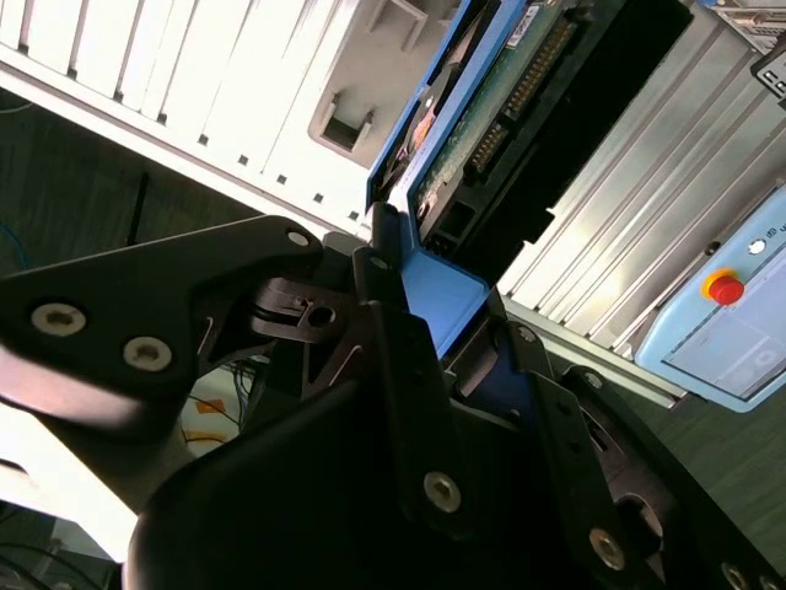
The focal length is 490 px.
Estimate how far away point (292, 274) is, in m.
0.11
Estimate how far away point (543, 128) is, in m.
0.12
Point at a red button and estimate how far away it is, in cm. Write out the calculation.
Pixel: (725, 289)
Edge pixels: (717, 301), (735, 277)
Span in pixels = √((735 − 717)² + (301 − 277)²) = 30 px
Physical span ≈ 2.8 cm
Distance from the camera = focal length × physical span / span in pixels = 490 × 2.8 / 30 = 45.7 cm
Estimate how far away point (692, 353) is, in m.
0.56
